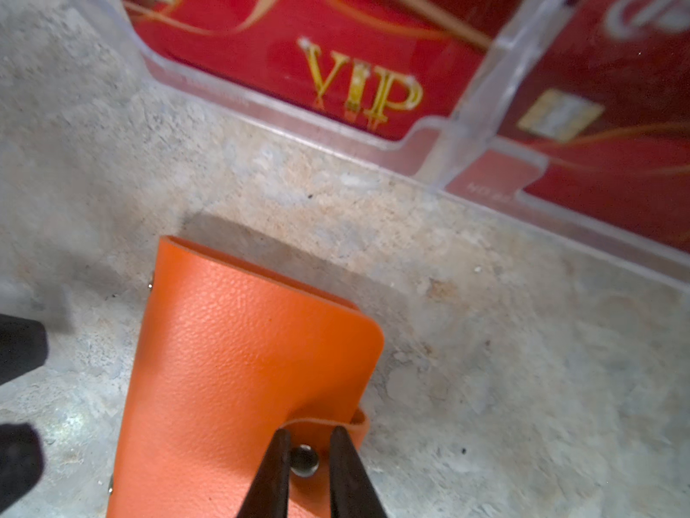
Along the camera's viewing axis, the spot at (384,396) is 10.0 cm out.
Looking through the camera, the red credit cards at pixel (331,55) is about 6.8 cm away.
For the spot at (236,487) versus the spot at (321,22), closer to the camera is the spot at (321,22).
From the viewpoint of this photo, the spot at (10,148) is 9.3 cm away.
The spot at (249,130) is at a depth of 9.2 cm.
